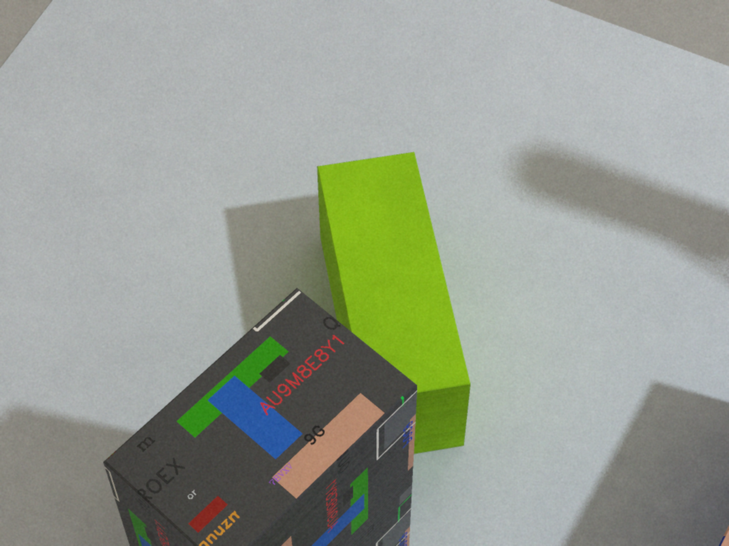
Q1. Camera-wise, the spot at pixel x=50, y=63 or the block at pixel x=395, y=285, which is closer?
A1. block at pixel x=395, y=285

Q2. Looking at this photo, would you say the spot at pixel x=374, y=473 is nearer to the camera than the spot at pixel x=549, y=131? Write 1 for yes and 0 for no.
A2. 1

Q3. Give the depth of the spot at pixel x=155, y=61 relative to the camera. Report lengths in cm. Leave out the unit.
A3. 89.9

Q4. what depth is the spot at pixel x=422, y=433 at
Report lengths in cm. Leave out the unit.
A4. 75.9

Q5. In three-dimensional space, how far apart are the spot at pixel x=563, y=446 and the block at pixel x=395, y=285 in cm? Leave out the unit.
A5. 11.2

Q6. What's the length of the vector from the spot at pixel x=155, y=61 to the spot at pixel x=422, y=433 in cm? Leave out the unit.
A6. 27.2

